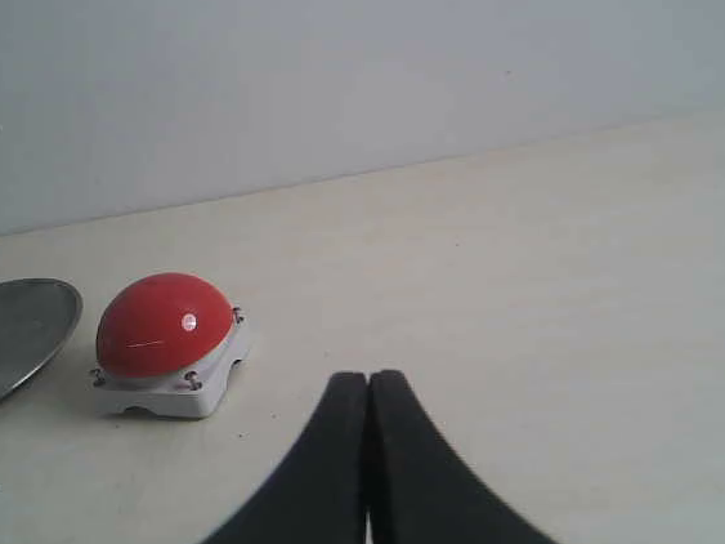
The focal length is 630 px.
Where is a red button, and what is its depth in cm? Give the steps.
Position in the image: (166, 339)
Opposite edges: (95, 339), (247, 350)
Apparent size = sqrt((247 - 95)**2 + (350 - 339)**2) = 152 px
Actual size ~ 10.0 cm
Depth = focal length * actual size / apparent size = 630 * 10.0 / 152 = 41.4 cm
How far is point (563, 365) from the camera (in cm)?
39.4
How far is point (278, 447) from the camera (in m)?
0.382
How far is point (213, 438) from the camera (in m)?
0.399
